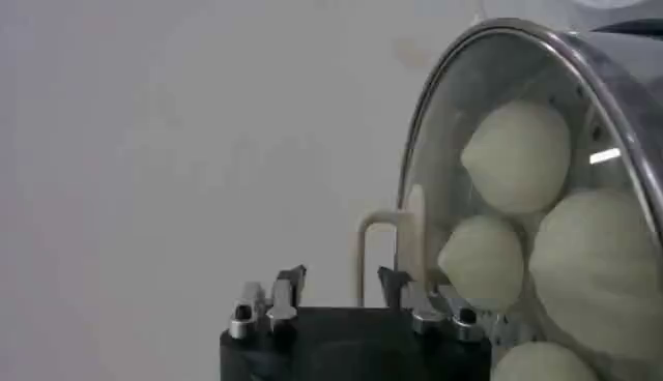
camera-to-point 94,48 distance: 0.544 meters.
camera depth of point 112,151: 0.519 meters.
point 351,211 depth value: 0.527 meters.
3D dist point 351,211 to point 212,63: 0.328 meters.
